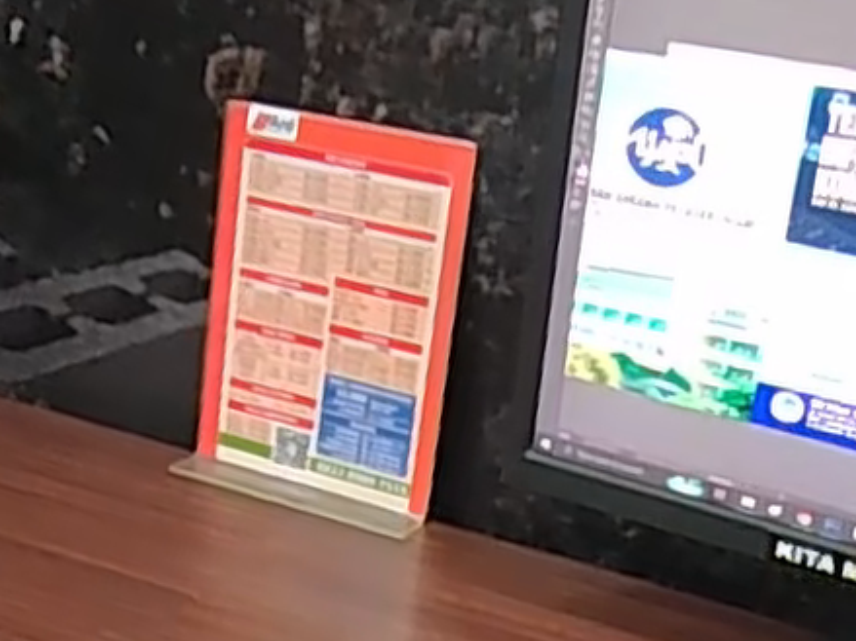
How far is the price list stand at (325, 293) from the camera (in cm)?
72.2
